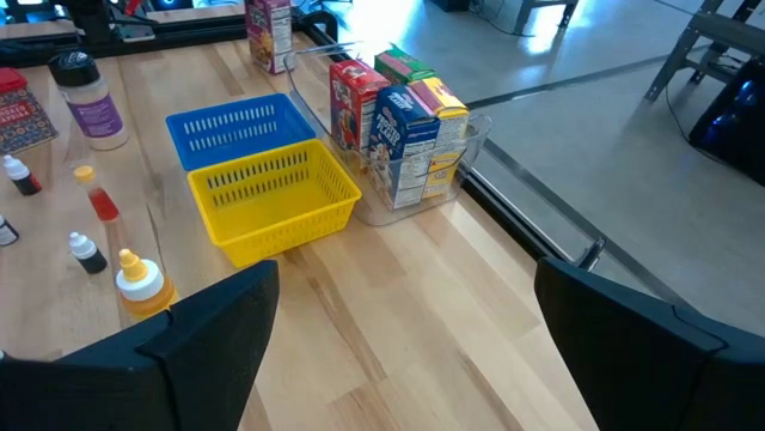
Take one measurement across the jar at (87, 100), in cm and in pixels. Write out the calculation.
True size ≈ 4.7 cm
Opposite edges: (70, 109), (108, 91)
Apparent size = sqrt((108 - 70)^2 + (109 - 91)^2) = 42 px
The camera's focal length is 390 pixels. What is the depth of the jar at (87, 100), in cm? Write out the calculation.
Distance from the camera = focal length * true size / apparent size = 390 * 4.7 / 42 = 43.6 cm
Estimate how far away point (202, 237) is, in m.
0.420
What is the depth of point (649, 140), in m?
2.267
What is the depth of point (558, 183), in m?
1.913
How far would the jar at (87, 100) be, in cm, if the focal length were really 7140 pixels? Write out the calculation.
Distance from the camera = focal length * true size / apparent size = 7140 * 4.7 / 42 = 799.0 cm
